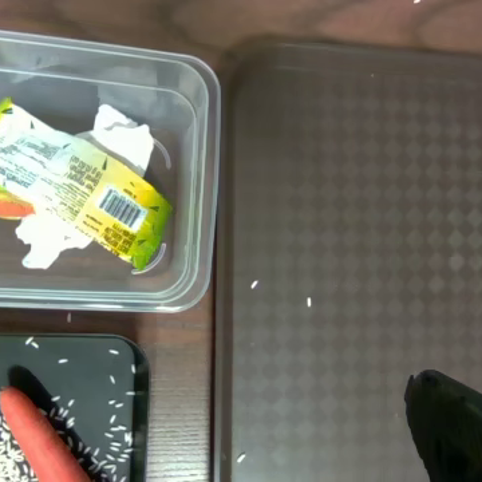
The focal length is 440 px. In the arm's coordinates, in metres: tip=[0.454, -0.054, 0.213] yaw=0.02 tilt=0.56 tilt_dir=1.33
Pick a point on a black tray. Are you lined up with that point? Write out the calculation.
Black tray: at (403, 267)
Going straight down, the gripper lands at: (152, 312)
Offset right in the picture ≈ 0.193 m
Offset up in the picture ≈ 0.034 m
Picture right, in the arm's axes = (cos(yaw), sin(yaw)) = (cos(0.02), sin(0.02)) = (1.000, 0.020)
Picture up, in the arm's axes = (-sin(yaw), cos(yaw)) = (-0.020, 1.000)
Move = offset right × picture right + offset up × picture up = 0.193 × (1.000, 0.020) + 0.034 × (-0.020, 1.000) = (0.192, 0.038) m
Goal = tip + move = (0.454, -0.054) + (0.192, 0.038) = (0.646, -0.016) m
Distance to move = √(0.192² + 0.038²) = 0.196 m
Lined up (within 0.02 m)? 0.196 ≥ 0.02, so no
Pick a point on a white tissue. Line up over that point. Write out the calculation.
White tissue: at (52, 236)
Going straight down, the gripper lands at: (152, 312)
Offset right in the picture ≈ -0.068 m
Offset up in the picture ≈ 0.051 m
Picture right, in the arm's axes = (cos(yaw), sin(yaw)) = (cos(0.02), sin(0.02)) = (1.000, 0.020)
Picture up, in the arm's axes = (-sin(yaw), cos(yaw)) = (-0.020, 1.000)
Move = offset right × picture right + offset up × picture up = -0.068 × (1.000, 0.020) + 0.051 × (-0.020, 1.000) = (-0.069, 0.050) m
Goal = tip + move = (0.454, -0.054) + (-0.069, 0.050) = (0.385, -0.004) m
Distance to move = √((-0.069)² + 0.050²) = 0.085 m
Lined up already (within 0.02 m)? 0.085 ≥ 0.02, so no
